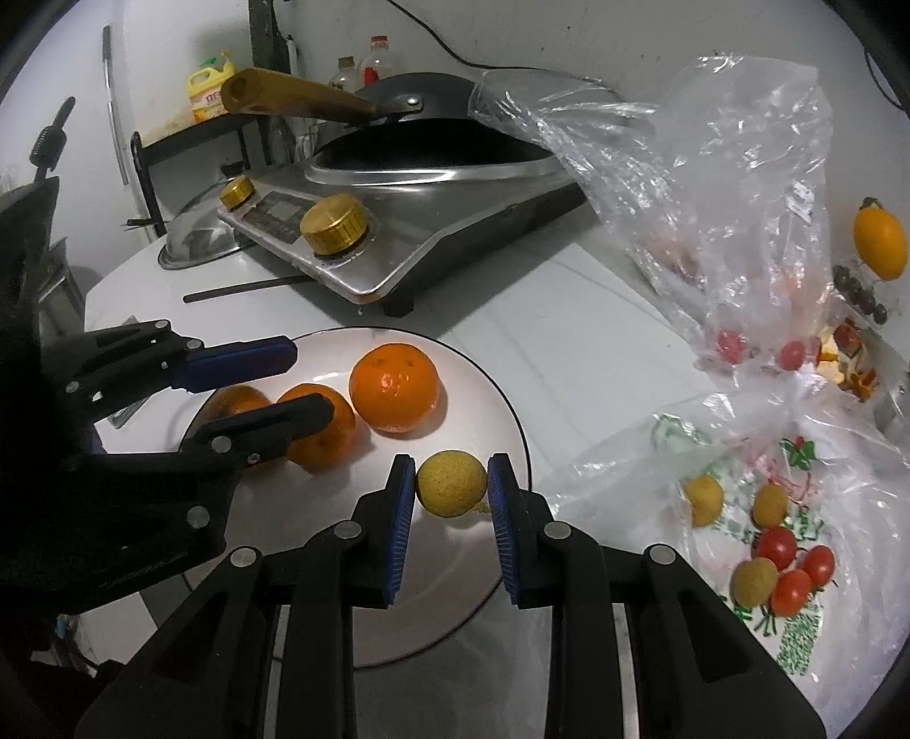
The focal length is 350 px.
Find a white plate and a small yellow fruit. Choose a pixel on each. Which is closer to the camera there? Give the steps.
White plate: pixel (501, 410), depth: about 16.2 cm
Small yellow fruit: pixel (453, 484), depth: about 11.6 cm
Comparison: 11.6 < 16.2
Closer: small yellow fruit
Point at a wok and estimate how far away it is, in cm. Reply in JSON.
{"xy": [421, 148], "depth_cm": 28.1}
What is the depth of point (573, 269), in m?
0.308
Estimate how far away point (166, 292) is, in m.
0.322
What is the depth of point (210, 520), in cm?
7.4
